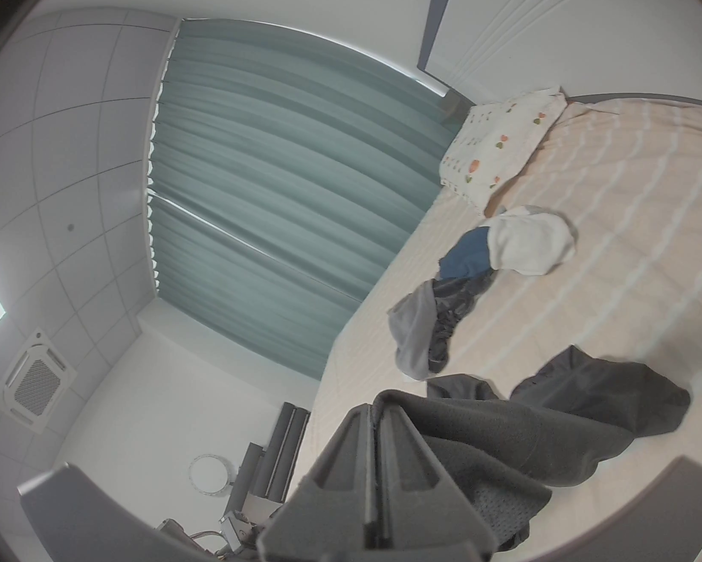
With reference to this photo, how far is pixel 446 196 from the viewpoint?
990 mm

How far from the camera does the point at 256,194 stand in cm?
166.3

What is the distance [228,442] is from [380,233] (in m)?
3.00

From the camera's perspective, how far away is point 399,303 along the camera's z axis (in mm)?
620

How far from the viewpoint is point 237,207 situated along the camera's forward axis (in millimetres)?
1747

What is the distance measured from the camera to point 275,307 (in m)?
2.30

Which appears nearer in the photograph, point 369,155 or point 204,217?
point 369,155

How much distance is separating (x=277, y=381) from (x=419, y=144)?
304.2cm

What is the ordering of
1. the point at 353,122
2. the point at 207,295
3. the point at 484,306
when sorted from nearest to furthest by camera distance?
the point at 484,306 < the point at 353,122 < the point at 207,295

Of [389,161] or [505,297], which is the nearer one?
[505,297]

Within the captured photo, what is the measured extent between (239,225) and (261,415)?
2.39 m

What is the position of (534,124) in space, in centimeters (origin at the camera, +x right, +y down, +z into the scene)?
(47.4, -42.4, 39.5)

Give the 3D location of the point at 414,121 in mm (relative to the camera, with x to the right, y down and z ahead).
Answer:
(389, -1027, 1204)

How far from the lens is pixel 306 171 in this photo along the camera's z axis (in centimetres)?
150.4

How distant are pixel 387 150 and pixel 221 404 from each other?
333.2 centimetres

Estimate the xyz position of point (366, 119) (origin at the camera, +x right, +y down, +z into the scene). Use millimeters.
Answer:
(81, -1047, 1253)

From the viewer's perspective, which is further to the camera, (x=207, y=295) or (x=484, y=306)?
(x=207, y=295)

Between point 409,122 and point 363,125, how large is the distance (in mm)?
295

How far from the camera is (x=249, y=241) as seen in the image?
1.92 m

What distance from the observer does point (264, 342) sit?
2.70 metres

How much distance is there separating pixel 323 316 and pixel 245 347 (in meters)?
1.46

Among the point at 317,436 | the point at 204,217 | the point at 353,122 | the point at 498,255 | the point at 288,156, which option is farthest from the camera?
the point at 204,217

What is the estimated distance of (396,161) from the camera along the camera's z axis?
1366 millimetres
